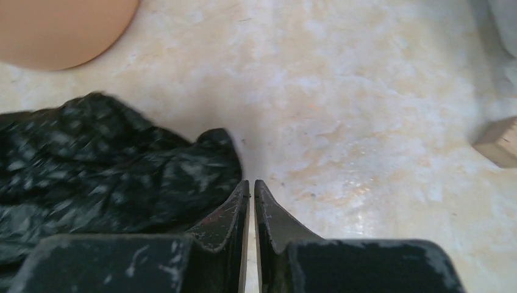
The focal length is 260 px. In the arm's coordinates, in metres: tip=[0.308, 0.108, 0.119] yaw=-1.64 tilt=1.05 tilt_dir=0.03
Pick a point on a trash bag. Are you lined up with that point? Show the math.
Trash bag: pixel (74, 158)
Spot straight below the gripper: (271, 189)
Gap right in the image: about -0.123 m
Gap up in the image: about 0.018 m
Image right, in the arm's axes = (cos(yaw), sin(yaw)) = (cos(-1.64), sin(-1.64)) = (-0.069, -0.998)
Image up, in the arm's axes = (-sin(yaw), cos(yaw)) = (0.998, -0.069)
Move = gap right * image right + gap up * image up = -0.123 * (-0.069, -0.998) + 0.018 * (0.998, -0.069) = (0.026, 0.122) m
New position = tip + move = (0.308, 0.108) + (0.026, 0.122) = (0.334, 0.230) m
Distance to move = sqrt(0.026^2 + 0.122^2) = 0.125 m
Lined up (within 0.02 m)? 0.125 >= 0.02, so no
